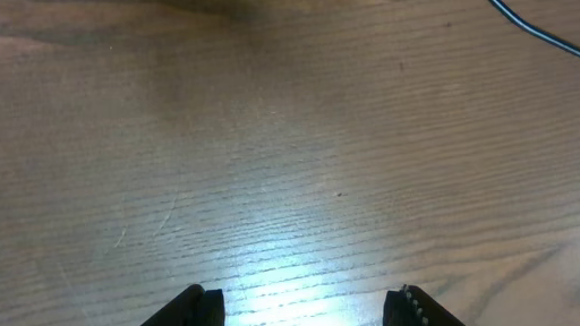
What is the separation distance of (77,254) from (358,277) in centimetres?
16.3

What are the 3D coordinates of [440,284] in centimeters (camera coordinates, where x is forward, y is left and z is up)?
(24.2, -10.2, -8.3)

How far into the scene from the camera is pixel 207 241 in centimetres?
21.1

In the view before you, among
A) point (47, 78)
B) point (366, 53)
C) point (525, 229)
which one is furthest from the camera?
point (525, 229)

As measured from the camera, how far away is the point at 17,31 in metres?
0.182

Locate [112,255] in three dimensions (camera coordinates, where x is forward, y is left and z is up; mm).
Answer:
(203, 97, -51)

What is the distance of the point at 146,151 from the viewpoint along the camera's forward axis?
0.653 feet

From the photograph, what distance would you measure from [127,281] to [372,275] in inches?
5.74

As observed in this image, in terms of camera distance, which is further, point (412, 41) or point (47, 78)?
point (412, 41)

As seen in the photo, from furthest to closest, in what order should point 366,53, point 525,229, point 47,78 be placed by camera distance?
point 525,229, point 366,53, point 47,78

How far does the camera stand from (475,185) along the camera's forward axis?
9.30 inches

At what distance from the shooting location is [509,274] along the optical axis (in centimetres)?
25.1

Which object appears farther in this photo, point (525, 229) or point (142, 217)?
point (525, 229)

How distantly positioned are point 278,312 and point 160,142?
0.123 m

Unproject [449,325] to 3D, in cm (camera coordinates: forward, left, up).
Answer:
(6.9, -3.1, -3.2)

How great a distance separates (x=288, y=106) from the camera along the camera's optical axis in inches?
8.22

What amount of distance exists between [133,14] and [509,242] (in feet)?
0.891

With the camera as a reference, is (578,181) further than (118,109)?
Yes

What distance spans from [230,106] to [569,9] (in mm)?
225

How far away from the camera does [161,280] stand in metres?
0.209

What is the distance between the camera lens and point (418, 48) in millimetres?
218

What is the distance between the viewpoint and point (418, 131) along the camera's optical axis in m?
0.225

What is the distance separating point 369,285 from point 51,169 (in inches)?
7.63
